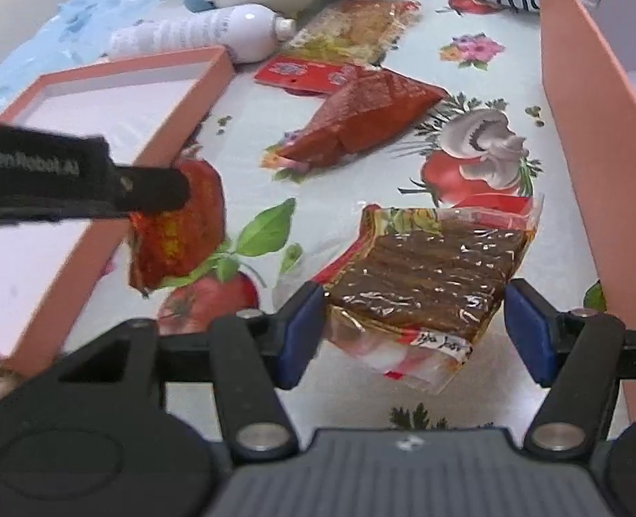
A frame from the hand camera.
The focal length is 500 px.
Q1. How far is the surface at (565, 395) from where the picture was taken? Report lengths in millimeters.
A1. 67 millimeters

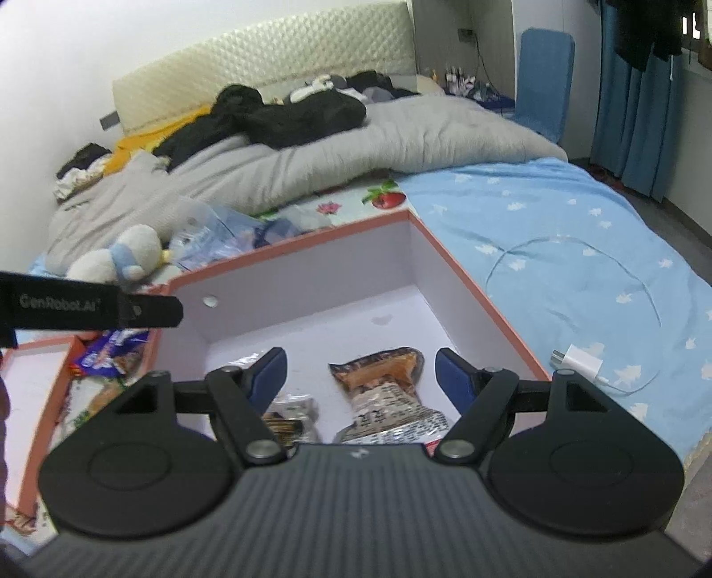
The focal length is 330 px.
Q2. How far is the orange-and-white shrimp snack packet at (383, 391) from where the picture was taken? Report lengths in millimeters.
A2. 274 millimeters

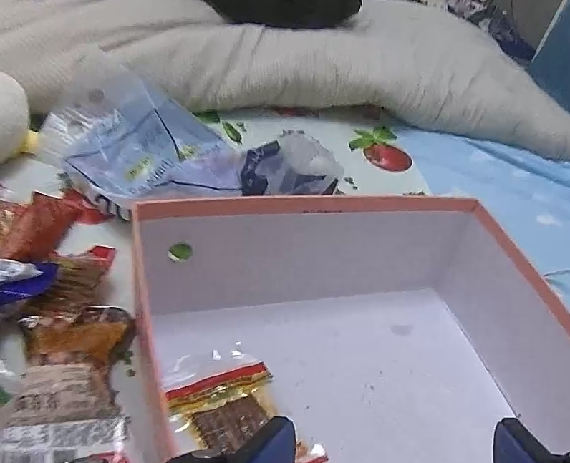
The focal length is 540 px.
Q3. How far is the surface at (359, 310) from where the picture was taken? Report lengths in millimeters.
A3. 499 millimeters

